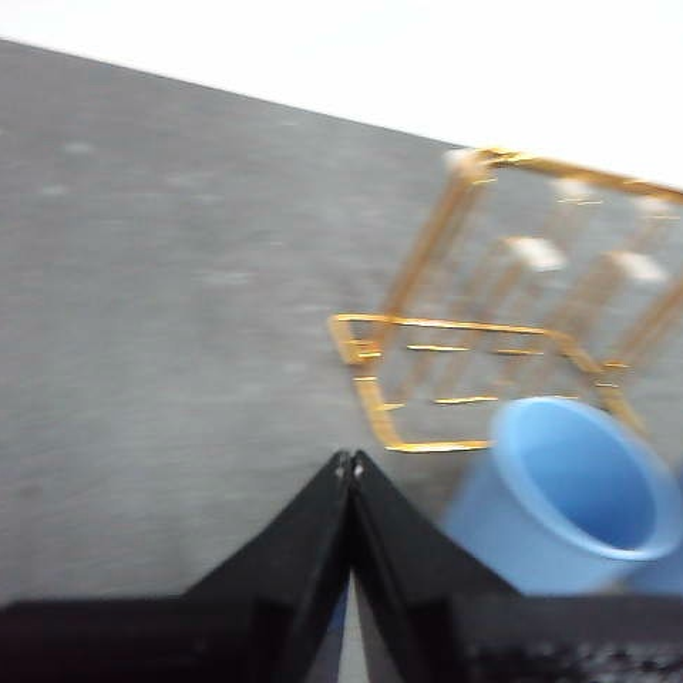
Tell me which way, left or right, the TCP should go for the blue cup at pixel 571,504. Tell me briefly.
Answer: For the blue cup at pixel 571,504, it's right.
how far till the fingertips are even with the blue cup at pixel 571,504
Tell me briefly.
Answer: Still 0.162 m.
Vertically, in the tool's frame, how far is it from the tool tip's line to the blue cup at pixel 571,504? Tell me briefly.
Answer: Estimate: 0.119 m down.
